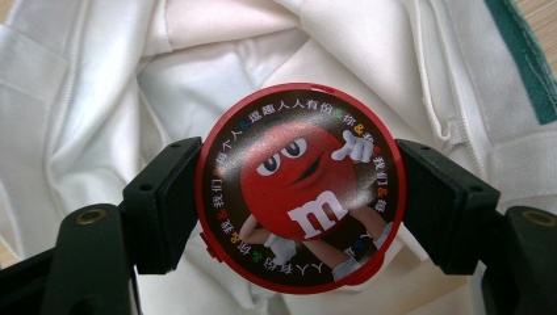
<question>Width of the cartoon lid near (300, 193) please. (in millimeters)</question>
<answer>57 mm</answer>
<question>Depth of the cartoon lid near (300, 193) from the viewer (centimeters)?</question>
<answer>7.7 cm</answer>
